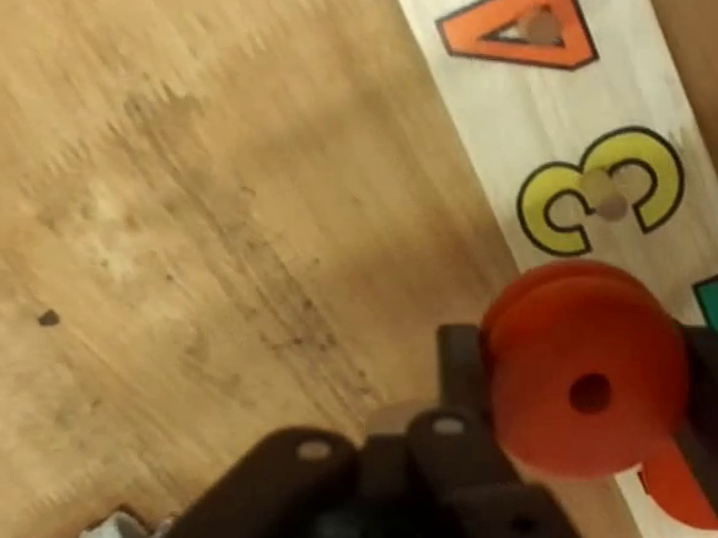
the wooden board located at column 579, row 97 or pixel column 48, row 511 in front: The wooden board located at column 579, row 97
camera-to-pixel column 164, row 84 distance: 240 mm
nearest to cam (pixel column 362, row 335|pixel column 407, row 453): Pixel column 407, row 453
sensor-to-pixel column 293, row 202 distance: 245 mm
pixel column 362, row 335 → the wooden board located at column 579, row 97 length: 88 mm
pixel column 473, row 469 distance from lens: 114 mm
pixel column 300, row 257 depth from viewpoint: 250 mm
